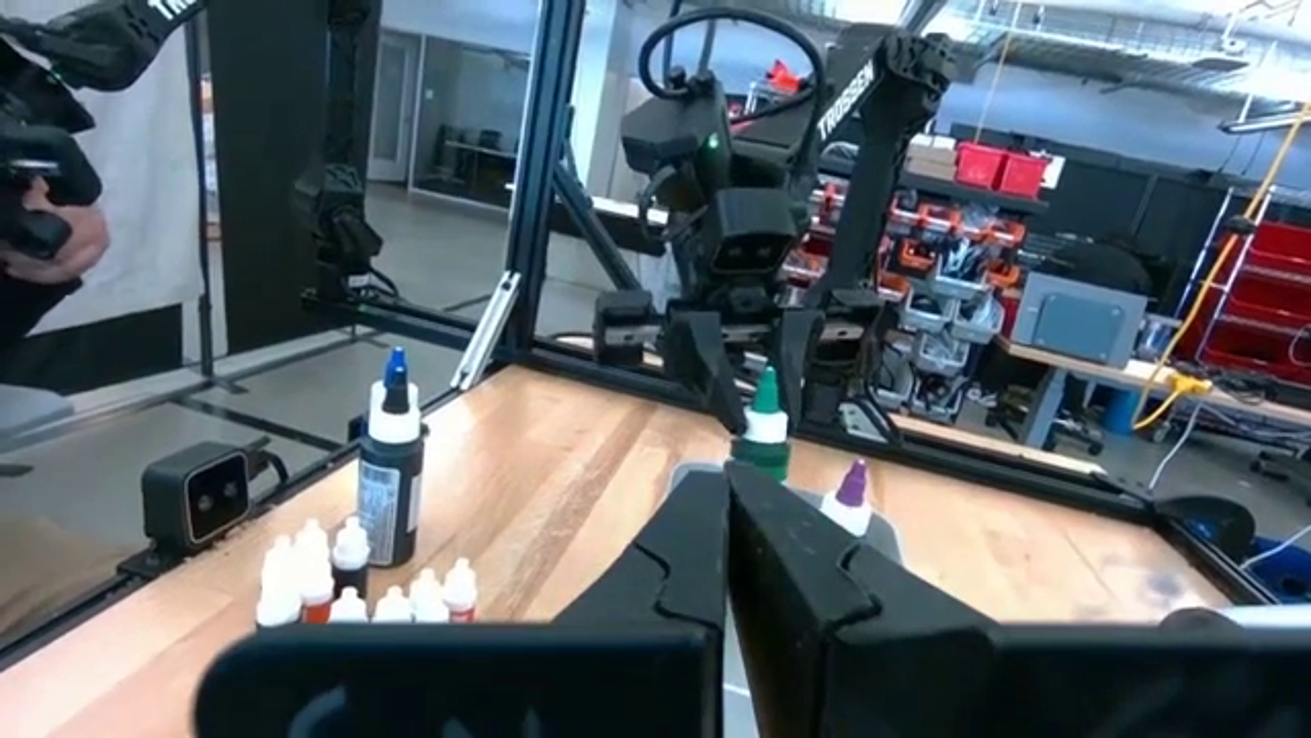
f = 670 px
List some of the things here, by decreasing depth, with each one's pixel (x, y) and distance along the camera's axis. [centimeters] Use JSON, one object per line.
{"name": "red storage rack", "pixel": [1256, 316], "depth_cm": 349.1}
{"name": "clear plastic tray", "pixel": [896, 396], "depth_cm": 225.7}
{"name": "clear plastic tray", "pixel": [937, 413], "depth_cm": 224.3}
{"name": "clear plastic tray", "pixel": [943, 355], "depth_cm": 218.2}
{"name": "clear plastic tray", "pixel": [912, 318], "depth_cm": 216.9}
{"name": "clear plastic tray", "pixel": [947, 288], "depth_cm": 211.6}
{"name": "clear plastic tray", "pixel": [967, 331], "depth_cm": 210.0}
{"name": "red plastic bin", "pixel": [978, 165], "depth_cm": 206.3}
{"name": "gray metal box", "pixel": [1094, 324], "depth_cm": 205.7}
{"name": "red plastic bin", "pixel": [1021, 175], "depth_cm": 204.5}
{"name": "small white dropper bottle", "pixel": [459, 593], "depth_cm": 33.5}
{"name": "small white dropper bottle", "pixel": [427, 601], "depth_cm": 31.5}

